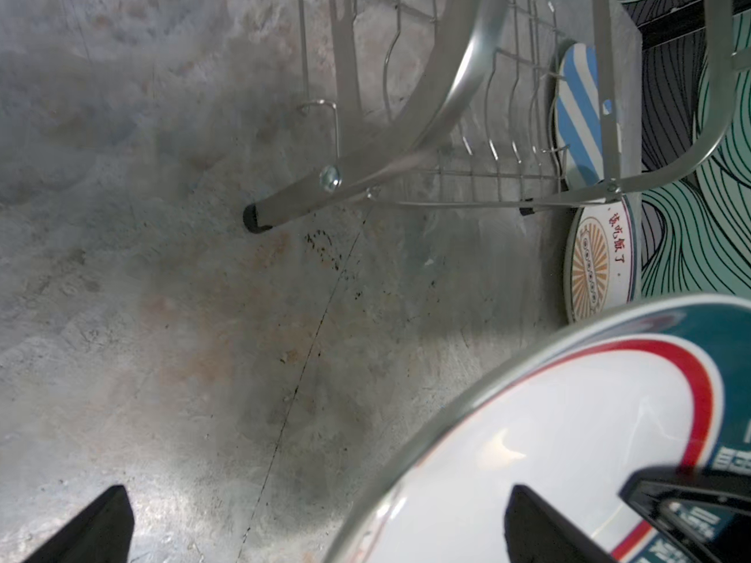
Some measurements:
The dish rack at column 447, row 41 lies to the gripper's right.
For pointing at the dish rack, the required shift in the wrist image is up.
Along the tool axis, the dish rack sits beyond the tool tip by 2.2 inches.
